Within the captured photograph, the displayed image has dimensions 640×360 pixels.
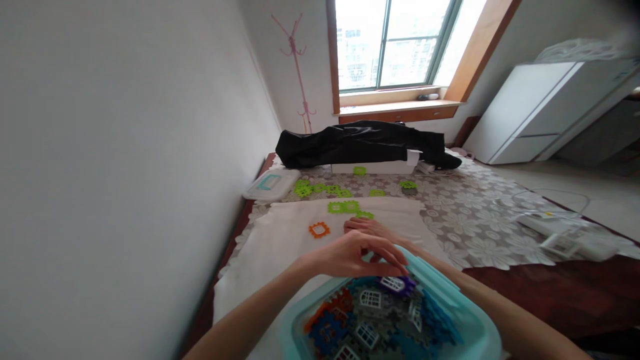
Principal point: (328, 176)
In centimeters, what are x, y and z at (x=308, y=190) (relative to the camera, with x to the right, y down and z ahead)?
(-7.7, 7.1, 62.1)

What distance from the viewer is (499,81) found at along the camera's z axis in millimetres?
1811

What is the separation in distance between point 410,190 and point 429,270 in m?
0.384

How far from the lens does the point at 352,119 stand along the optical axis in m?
1.889

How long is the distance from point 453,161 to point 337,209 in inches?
22.74

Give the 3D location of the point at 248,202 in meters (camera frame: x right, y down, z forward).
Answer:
(-0.307, 0.128, 0.609)

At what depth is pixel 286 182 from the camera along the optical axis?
68.4 cm

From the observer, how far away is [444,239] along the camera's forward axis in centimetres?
41.8

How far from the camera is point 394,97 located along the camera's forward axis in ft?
6.639

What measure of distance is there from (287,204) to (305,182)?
0.573ft

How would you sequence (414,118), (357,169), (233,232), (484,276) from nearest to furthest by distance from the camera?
(484,276) < (233,232) < (357,169) < (414,118)

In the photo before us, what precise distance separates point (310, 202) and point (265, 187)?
0.245m

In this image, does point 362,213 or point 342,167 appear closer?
point 362,213

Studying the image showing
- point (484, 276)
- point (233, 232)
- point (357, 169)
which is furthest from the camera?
point (357, 169)

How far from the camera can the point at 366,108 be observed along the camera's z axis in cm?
203.5

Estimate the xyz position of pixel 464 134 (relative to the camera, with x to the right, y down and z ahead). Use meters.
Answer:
(1.969, -0.813, 2.286)

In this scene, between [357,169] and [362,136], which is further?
[357,169]

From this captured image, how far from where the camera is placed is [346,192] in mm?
603

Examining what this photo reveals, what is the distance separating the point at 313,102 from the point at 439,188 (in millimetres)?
1442

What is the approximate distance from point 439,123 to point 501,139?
0.727 m

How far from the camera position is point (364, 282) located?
0.927 feet

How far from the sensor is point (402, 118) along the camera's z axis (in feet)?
6.378
